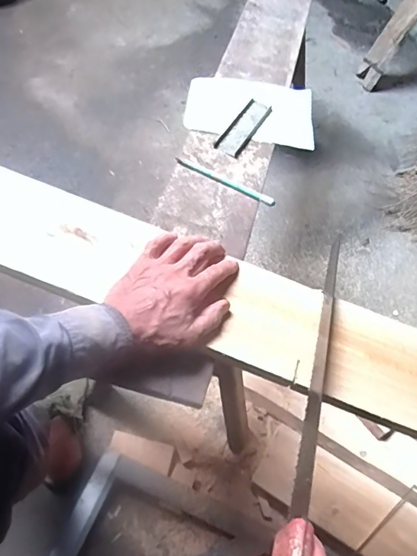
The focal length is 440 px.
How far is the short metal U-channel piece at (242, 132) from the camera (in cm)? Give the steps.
Opposite edges: (263, 104), (223, 153)
True size ≈ 10.0 cm
Apparent size = √((263 − 223)² + (153 − 104)²) = 63 px
Distance = focal length × true size ÷ apparent size = 440 × 10.0 ÷ 63 = 69.8 cm
